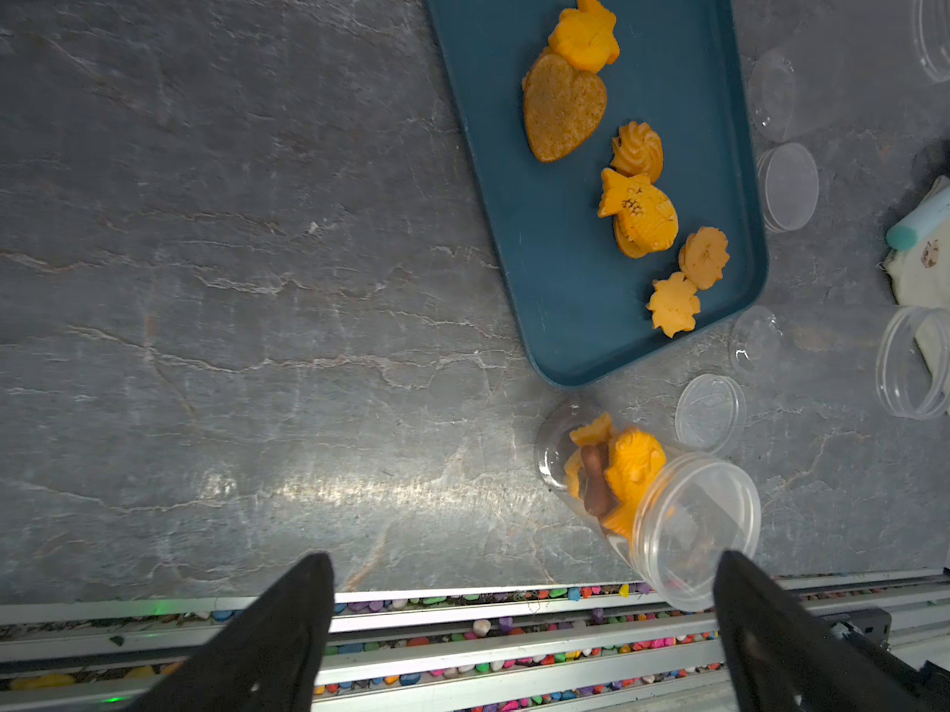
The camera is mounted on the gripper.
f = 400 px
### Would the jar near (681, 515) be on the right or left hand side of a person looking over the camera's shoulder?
right

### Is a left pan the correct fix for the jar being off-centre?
no

